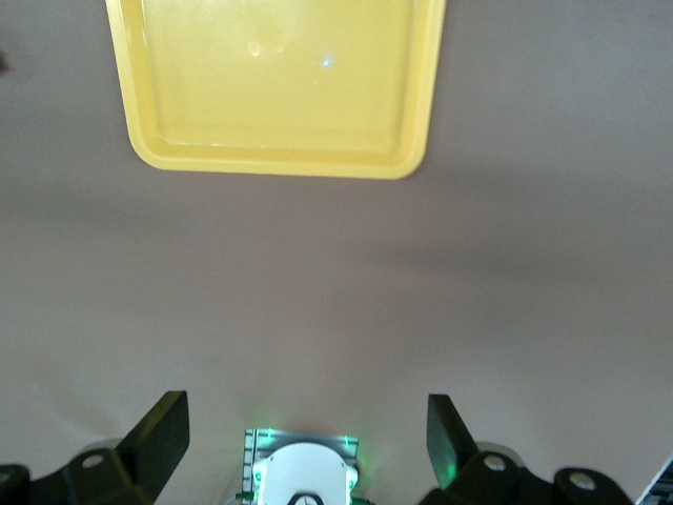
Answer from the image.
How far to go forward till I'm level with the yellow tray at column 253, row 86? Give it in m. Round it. Around 0.32 m to go.
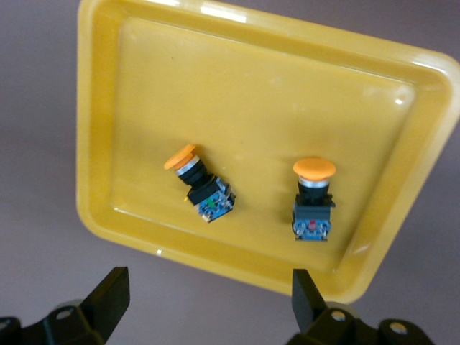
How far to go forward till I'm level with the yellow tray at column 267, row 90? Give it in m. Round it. Around 0.12 m to go.
